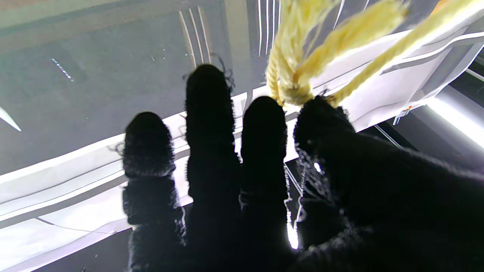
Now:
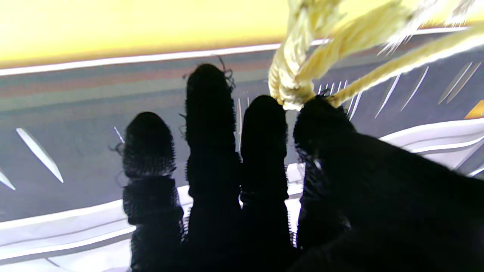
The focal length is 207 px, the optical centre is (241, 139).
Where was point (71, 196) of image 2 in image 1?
[35, 147]
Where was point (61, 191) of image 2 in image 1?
[23, 143]
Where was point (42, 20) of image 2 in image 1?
out of view
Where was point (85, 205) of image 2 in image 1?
[54, 156]
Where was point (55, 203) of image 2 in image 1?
[21, 157]
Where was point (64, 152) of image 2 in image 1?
[8, 97]
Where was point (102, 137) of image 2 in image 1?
[43, 75]
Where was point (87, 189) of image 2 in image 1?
[49, 137]
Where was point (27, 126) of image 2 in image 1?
out of view
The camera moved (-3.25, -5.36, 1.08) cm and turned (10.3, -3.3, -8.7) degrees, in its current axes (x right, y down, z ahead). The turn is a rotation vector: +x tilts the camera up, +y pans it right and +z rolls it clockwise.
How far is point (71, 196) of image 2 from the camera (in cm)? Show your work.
Match in image 1: (35, 147)
Lens distortion: small
With the camera's turn undone = (35, 147) rotated by (-10.3, 3.3, 8.7) degrees = (54, 154)
Disparity in y = 154 − 196 = -42 px
Pixels from centre = 154 − 139 = 15 px
Depth = (focal length × move down − pixels from centre × move ahead) / disparity = (207 × (-5.36) − 15 × 1.08) / (-42) = (-1109.52 − 16.2) / (-42) = -1125.72 / (-42) = 26.8 cm
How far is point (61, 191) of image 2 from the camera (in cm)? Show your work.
Match in image 1: (23, 143)
Lens distortion: too large to triangulate
Depth by eye ≈ 25.0 cm
